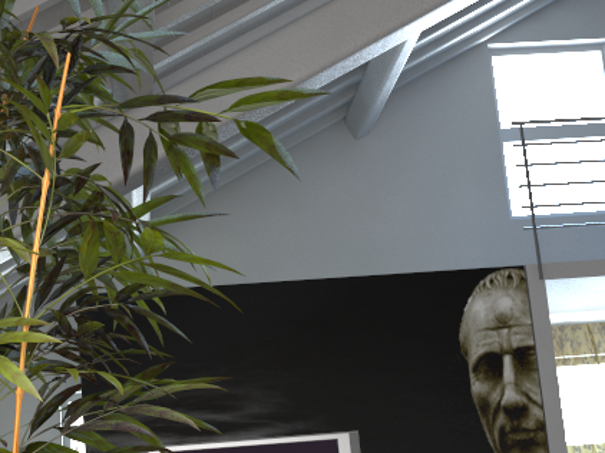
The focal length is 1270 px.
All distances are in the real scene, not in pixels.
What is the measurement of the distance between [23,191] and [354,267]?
766 centimetres

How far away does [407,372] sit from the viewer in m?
7.87

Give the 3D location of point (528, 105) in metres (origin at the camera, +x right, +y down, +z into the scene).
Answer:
(1.81, -0.96, 10.45)

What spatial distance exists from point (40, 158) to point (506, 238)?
8145 mm

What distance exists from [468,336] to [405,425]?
0.70 m

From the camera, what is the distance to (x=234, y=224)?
974 centimetres

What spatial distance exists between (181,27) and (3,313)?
15.4ft

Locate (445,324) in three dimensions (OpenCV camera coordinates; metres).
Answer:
(0.89, 0.62, 7.99)

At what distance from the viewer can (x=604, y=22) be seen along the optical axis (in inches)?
417

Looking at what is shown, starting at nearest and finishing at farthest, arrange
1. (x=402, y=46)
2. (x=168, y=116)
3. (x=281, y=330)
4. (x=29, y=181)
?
(x=168, y=116), (x=29, y=181), (x=281, y=330), (x=402, y=46)

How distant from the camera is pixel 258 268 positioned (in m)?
9.67

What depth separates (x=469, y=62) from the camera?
34.0ft

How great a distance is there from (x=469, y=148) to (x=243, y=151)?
6.28ft

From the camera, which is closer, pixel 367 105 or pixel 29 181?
pixel 29 181

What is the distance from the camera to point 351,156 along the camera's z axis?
1001 cm

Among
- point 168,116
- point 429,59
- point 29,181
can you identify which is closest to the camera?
point 168,116

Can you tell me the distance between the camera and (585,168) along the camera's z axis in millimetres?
10365

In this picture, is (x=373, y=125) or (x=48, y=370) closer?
(x=48, y=370)

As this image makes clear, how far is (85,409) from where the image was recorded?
2038mm

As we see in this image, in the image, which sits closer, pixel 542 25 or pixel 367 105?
pixel 367 105

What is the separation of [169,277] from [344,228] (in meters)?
1.40

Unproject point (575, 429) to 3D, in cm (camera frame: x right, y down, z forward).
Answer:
(301, 224, 1409)

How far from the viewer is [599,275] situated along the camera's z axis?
8186mm
